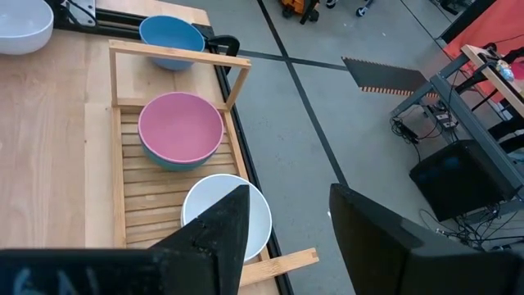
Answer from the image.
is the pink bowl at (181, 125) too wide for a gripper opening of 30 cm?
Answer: No.
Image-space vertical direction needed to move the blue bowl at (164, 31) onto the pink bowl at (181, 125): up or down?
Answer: down
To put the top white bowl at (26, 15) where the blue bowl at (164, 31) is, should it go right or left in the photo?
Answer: right
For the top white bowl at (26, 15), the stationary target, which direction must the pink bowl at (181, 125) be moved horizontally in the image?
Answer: left
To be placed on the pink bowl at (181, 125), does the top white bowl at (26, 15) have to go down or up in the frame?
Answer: down
